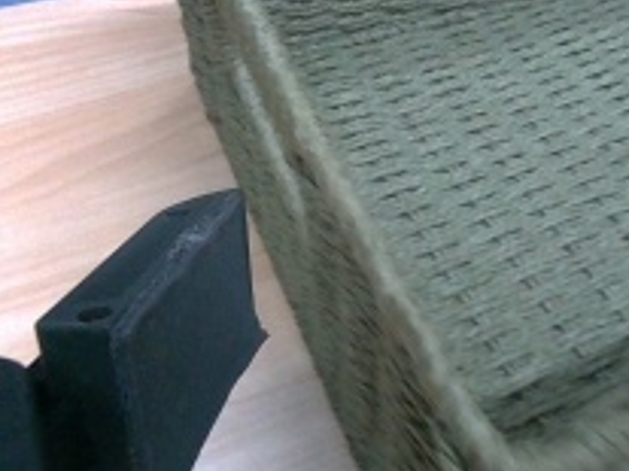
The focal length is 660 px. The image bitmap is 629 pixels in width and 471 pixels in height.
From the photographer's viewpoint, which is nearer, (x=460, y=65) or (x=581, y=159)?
(x=581, y=159)

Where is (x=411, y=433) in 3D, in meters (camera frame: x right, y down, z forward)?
(0.019, 0.037, 0.123)

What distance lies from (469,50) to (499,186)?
0.09 metres

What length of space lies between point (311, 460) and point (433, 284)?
77 mm

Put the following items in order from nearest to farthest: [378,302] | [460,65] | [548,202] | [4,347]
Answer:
[378,302]
[4,347]
[548,202]
[460,65]

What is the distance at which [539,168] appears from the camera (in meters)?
0.28

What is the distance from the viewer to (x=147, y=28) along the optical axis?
356mm

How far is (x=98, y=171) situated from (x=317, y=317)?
0.14m

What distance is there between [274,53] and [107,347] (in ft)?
0.32

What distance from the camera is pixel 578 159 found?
284 millimetres

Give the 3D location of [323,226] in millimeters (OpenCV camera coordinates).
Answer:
(3, -2, 143)

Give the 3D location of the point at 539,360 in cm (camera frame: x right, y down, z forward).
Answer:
(8.0, 4.5, 22.7)

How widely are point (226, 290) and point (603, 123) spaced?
260 mm

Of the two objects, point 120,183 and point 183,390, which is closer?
point 183,390

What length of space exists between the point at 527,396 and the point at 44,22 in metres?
0.30

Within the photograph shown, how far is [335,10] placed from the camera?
322mm

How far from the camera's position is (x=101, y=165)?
0.30 meters

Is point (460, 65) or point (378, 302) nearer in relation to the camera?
point (378, 302)

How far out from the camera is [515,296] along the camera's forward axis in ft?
0.80

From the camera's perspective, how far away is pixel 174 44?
1.139 feet

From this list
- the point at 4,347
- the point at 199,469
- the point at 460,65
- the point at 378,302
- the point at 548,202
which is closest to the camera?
the point at 378,302

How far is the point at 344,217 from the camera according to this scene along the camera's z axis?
12.4 centimetres

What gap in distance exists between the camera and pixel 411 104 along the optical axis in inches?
12.07
